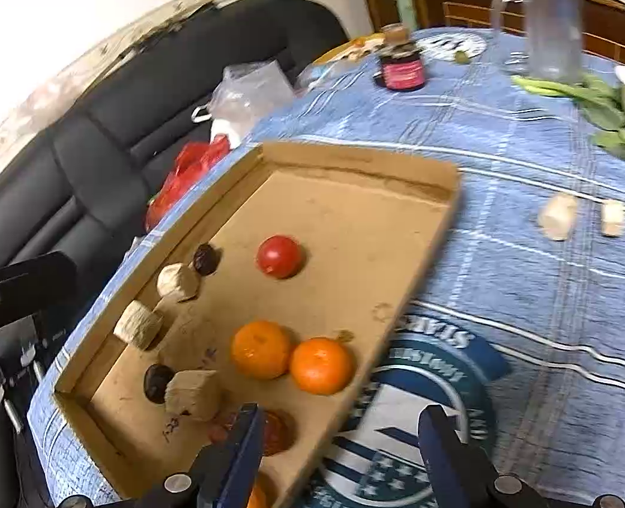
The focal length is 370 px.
the surface at (x=153, y=286)/the surface at (x=176, y=63) farther from lens - The surface at (x=176, y=63).
the surface at (x=490, y=77)/the surface at (x=149, y=156) farther from lens - The surface at (x=149, y=156).
the surface at (x=317, y=344)/the surface at (x=243, y=129) farther from lens - The surface at (x=243, y=129).
the surface at (x=34, y=217) observed depth - 0.85 m.
